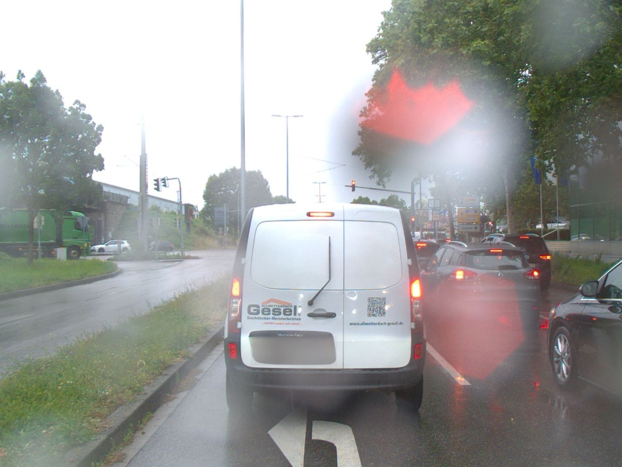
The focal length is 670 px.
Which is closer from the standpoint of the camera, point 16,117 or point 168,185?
point 16,117

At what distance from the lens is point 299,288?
215 inches

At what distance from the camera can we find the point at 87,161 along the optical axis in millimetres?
31717

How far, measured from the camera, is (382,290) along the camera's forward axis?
5.48m

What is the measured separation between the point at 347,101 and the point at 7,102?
2977 centimetres

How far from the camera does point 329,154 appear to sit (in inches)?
215

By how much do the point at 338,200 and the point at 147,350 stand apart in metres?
3.34

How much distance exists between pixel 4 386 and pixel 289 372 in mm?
2669

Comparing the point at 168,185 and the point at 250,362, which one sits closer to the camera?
the point at 250,362

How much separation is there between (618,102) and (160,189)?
159ft

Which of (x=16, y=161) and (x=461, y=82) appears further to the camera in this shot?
(x=16, y=161)

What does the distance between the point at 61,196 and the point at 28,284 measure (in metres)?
9.44

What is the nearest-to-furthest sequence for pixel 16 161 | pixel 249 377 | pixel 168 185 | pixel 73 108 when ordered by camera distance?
pixel 249 377 → pixel 73 108 → pixel 16 161 → pixel 168 185

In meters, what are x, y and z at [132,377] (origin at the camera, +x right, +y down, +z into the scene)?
(-1.60, 1.23, 6.08)

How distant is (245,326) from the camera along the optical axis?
18.0 ft

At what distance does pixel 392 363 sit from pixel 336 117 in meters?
1.97

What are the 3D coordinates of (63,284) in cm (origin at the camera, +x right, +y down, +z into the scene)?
(-912, 179, 2508)

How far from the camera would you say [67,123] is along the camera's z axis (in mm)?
31876

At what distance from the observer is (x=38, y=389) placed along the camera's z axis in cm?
556

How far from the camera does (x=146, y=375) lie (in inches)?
255

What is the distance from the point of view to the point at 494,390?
11.1 m

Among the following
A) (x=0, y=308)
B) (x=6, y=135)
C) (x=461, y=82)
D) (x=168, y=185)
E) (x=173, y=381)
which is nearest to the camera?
(x=173, y=381)

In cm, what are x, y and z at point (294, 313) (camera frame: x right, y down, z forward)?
(-13, 63, 550)
